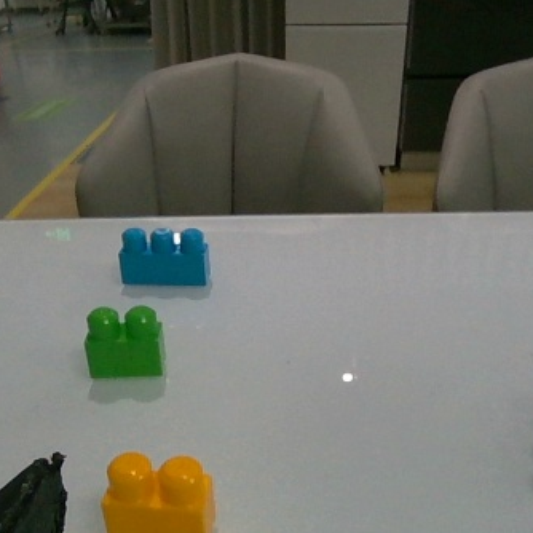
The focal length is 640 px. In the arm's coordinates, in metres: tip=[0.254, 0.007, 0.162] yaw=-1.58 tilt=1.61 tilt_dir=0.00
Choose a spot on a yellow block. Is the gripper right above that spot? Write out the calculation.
Yellow block: at (158, 503)
Going straight down, the gripper lands: below the image
Offset right in the image ≈ -0.056 m
Offset up in the image ≈ 0.200 m
Image right, in the arm's axes = (cos(yaw), sin(yaw)) = (cos(-1.58), sin(-1.58)) = (-0.009, -1.000)
Image up, in the arm's axes = (-sin(yaw), cos(yaw)) = (1.000, -0.009)
Move = offset right × image right + offset up × image up = -0.056 × (-0.009, -1.000) + 0.200 × (1.000, -0.009) = (0.201, 0.054) m
Goal = tip + move = (0.254, 0.007) + (0.201, 0.054) = (0.455, 0.061) m
Length of the move = √(0.201² + 0.054²) = 0.208 m
Lined up (within 0.02 m)? 0.208 ≥ 0.02, so no
